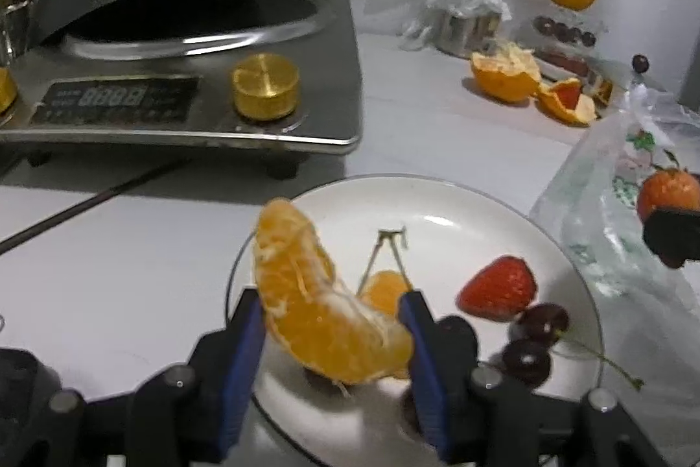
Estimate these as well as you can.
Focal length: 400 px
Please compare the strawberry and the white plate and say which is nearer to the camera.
The strawberry
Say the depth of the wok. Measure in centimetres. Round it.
Approx. 34 cm
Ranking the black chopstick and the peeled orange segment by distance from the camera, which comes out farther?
The black chopstick
